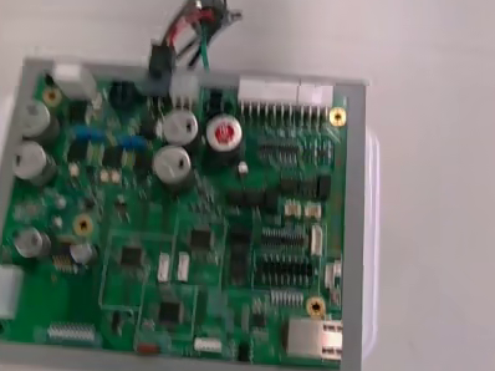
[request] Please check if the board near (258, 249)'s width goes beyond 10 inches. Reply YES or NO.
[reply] NO
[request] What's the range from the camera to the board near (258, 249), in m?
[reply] approx. 0.246 meters
